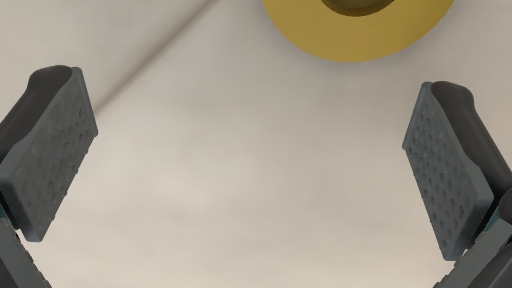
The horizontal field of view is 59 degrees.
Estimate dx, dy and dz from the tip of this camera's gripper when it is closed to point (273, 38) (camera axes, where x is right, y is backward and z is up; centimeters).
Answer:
(0.8, -2.6, 2.7)

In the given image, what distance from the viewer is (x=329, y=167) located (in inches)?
7.98

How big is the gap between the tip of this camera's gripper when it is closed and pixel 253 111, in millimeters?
48

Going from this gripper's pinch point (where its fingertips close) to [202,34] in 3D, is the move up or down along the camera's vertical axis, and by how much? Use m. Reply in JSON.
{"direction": "up", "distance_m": 0.028}

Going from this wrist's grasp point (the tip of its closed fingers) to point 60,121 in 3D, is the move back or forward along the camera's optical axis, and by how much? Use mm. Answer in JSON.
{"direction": "back", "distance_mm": 20}

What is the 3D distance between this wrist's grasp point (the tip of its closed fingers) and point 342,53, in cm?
3.7

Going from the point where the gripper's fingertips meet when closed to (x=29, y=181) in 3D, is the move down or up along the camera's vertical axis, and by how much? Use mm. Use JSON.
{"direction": "down", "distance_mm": 20}

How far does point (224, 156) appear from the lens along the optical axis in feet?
0.661

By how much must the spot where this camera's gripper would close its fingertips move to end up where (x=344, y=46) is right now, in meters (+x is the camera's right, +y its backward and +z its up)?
(0.030, -0.009, 0.020)

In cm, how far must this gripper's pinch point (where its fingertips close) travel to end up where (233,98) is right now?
4.6

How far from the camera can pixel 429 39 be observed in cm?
15.9

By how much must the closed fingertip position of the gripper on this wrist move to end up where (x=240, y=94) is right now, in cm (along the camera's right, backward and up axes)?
(-0.5, -4.3, 0.8)

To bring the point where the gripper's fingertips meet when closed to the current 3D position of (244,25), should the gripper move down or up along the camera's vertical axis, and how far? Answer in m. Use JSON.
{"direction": "up", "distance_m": 0.031}

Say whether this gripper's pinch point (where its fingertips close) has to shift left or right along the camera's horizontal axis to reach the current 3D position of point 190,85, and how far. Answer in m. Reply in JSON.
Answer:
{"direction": "left", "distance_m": 0.024}

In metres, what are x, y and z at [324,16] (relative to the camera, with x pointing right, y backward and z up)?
(0.021, -0.139, 0.039)

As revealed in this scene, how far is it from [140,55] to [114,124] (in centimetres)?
3.8

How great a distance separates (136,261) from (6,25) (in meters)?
0.148

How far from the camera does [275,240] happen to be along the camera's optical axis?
24.0 cm

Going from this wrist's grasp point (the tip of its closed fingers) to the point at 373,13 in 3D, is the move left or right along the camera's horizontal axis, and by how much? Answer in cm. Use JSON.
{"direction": "right", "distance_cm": 3.8}

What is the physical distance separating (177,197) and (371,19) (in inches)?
5.05
